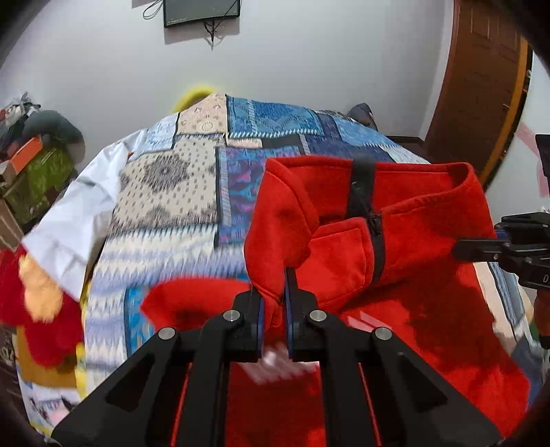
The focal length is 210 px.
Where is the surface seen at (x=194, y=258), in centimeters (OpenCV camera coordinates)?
(-11.6, 5.3, 28.8)

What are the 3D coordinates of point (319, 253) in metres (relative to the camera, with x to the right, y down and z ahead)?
(0.031, 0.022, 0.142)

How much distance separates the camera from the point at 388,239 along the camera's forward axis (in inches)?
5.92

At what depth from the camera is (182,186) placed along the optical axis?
378 millimetres

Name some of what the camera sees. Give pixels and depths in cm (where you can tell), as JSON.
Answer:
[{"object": "white garment", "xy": [75, 213]}, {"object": "brown door", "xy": [481, 86]}, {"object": "dark screen", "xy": [201, 12]}, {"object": "black zipper", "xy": [376, 240], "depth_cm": 14.5}]

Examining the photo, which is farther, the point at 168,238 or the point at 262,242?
the point at 168,238

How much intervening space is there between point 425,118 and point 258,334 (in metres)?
2.563

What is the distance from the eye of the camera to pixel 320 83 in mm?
1204

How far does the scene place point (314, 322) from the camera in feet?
0.240

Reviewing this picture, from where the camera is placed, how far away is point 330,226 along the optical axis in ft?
0.475

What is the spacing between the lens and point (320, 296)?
137mm

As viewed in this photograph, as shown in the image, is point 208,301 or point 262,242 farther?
point 208,301

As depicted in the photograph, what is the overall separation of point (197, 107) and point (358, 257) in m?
0.559

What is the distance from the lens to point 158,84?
0.899m

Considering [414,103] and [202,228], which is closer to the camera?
[202,228]

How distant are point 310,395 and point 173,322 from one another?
0.511ft

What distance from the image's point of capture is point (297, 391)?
16.6 cm

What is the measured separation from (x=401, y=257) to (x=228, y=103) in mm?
558
